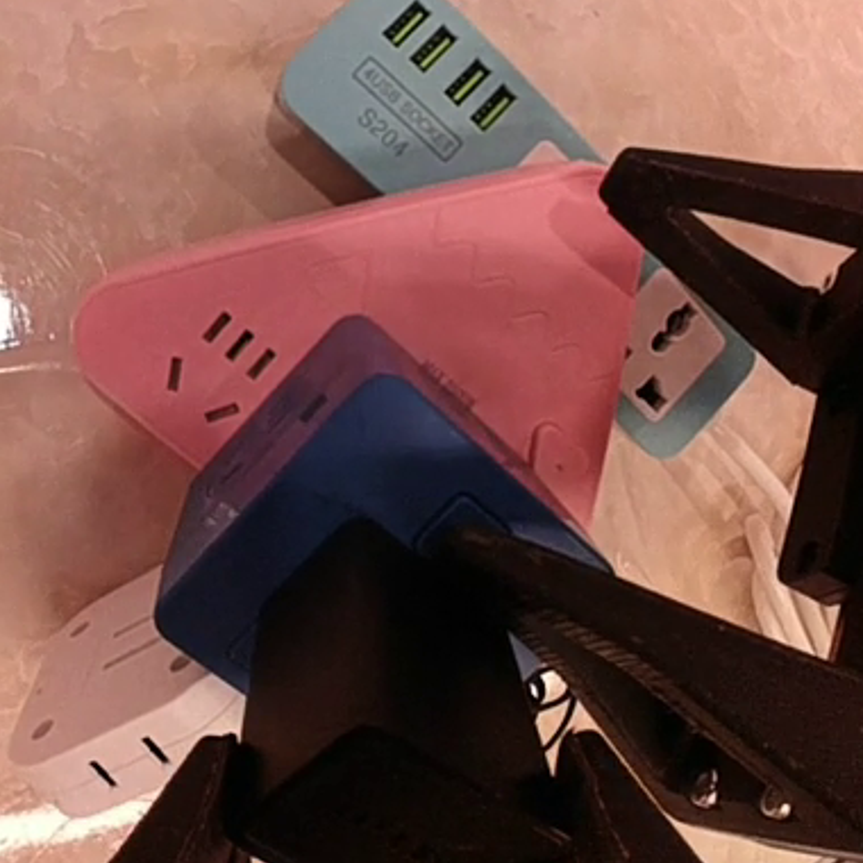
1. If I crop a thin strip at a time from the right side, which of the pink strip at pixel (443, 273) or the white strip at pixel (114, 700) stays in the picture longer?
the white strip
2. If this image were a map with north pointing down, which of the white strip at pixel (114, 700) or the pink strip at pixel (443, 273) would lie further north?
the white strip
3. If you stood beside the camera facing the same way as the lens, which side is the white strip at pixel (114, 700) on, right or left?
left
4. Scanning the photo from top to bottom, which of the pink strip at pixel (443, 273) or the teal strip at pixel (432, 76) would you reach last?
the pink strip
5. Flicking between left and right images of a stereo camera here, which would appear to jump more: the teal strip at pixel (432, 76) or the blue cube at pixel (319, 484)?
the blue cube
